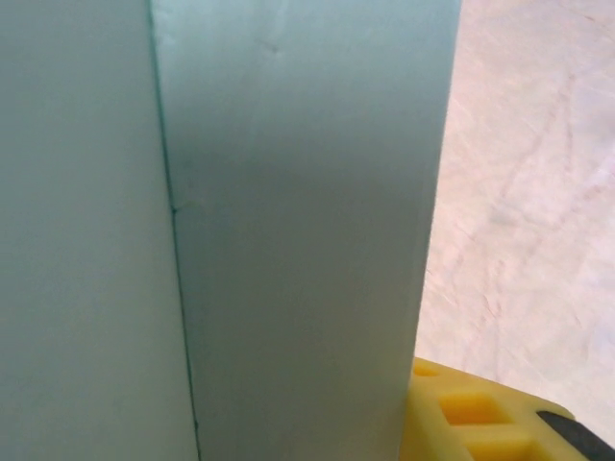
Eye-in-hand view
the box at pixel column 288, row 211 observed depth	6 centimeters
the point at column 591, row 234 distance from viewpoint	15 centimeters
direct distance the box at pixel column 288, row 211–the point at column 591, row 234	16 centimeters
the point at column 545, row 311 ↔ the point at column 265, row 359 distance	15 centimeters
distance camera to the point at column 559, row 288	16 centimeters
the point at column 265, row 359 or the point at column 545, row 311 in front	the point at column 265, row 359
the point at column 537, row 18 distance from viewpoint	16 centimeters
